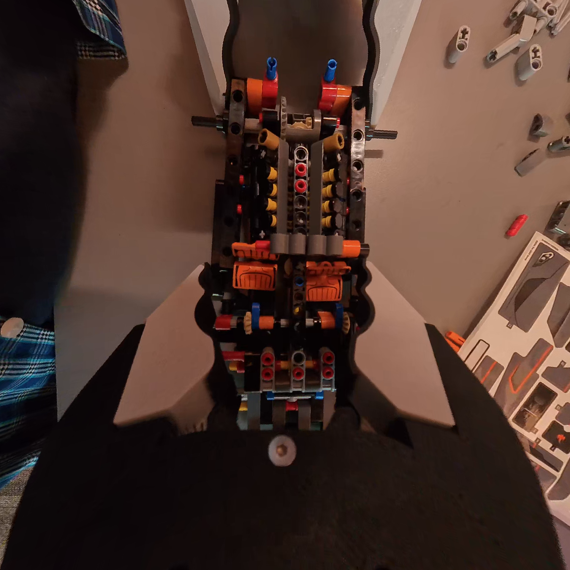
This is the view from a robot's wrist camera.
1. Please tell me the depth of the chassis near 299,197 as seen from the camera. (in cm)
12.4 cm
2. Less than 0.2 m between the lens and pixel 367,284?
Yep
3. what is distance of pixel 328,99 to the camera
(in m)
0.133 m
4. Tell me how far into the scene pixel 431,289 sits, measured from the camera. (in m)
0.161 m
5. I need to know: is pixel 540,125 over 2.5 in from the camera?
Yep
